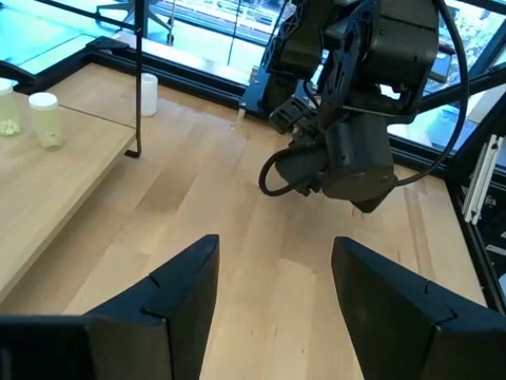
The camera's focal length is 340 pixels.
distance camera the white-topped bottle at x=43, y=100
Close to 35.6 centimetres.

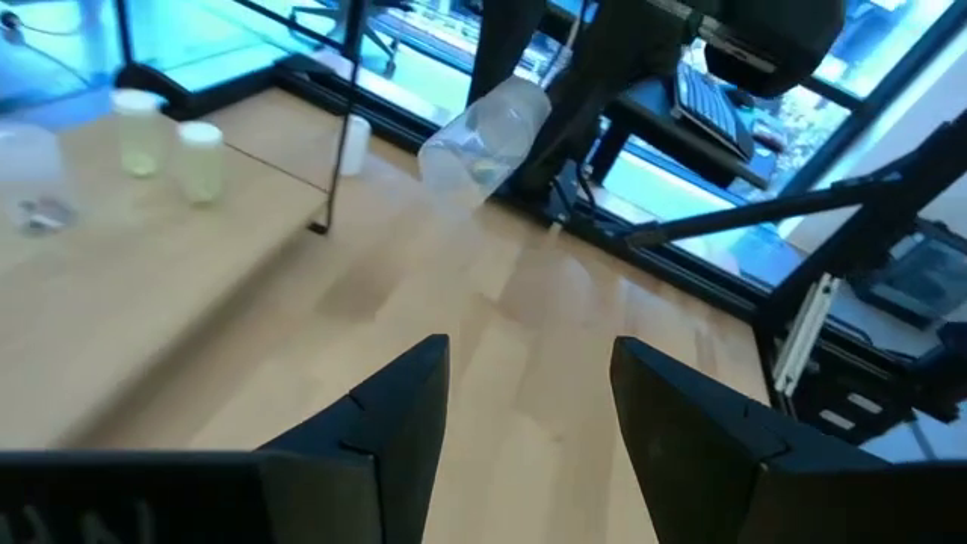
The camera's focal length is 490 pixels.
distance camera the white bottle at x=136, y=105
Close to 34.5 centimetres.

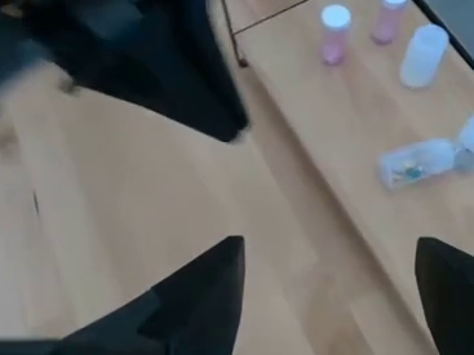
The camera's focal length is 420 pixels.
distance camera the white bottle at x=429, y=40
Close to 37.8 centimetres.

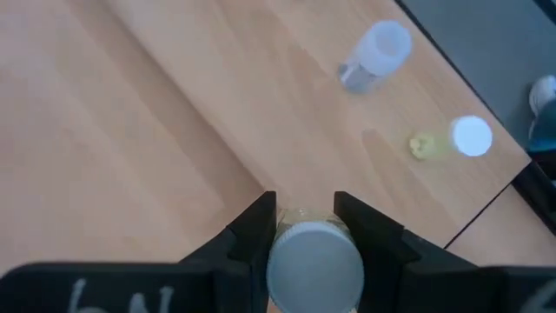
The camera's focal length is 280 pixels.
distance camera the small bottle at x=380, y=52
Close to 18.8 centimetres.

